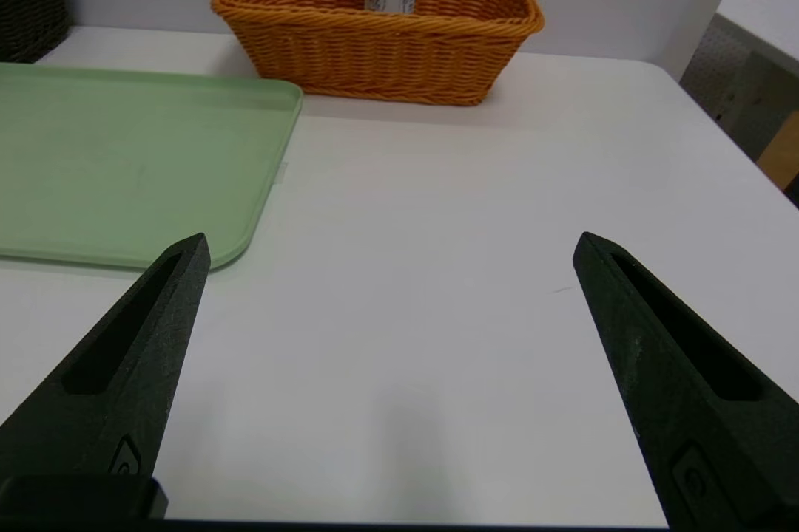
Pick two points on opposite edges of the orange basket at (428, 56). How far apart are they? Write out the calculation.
Real size ≈ 24.6 cm
Opposite edges: (246, 52), (514, 52)
Size in the image = 514 − 246 = 268 px
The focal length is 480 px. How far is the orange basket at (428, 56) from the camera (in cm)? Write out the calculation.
Depth = focal length × real size ÷ size in the image = 480 × 24.6 ÷ 268 = 44.1 cm
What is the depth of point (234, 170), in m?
0.380
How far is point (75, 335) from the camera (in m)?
0.263
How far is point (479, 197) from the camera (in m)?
0.365
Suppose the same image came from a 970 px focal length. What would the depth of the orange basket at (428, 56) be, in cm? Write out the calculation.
Depth = focal length × real size ÷ size in the image = 970 × 24.6 ÷ 268 = 89.0 cm
